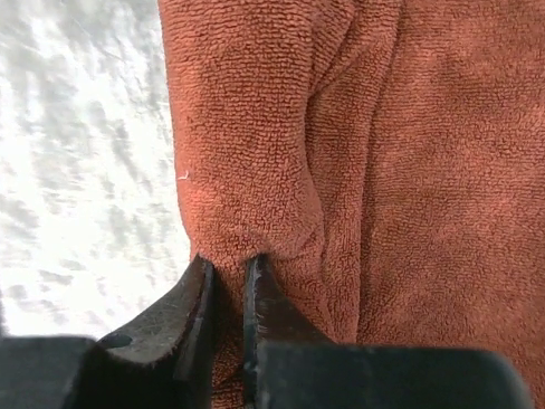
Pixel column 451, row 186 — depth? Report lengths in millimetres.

about 146 millimetres

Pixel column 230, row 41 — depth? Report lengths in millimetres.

about 112 millimetres

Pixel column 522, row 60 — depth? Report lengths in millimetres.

about 135 millimetres

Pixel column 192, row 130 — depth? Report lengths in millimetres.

about 119 millimetres

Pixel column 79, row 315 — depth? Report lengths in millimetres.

about 221 millimetres

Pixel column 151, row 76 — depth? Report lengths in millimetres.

about 181 millimetres

